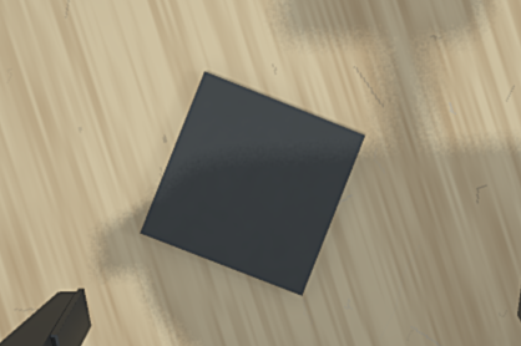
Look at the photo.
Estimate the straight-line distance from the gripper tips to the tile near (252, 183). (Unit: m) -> 0.063 m.
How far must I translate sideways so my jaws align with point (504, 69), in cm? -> 6.9 cm to the right.
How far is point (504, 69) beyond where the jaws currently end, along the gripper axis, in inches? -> 3.2 in.
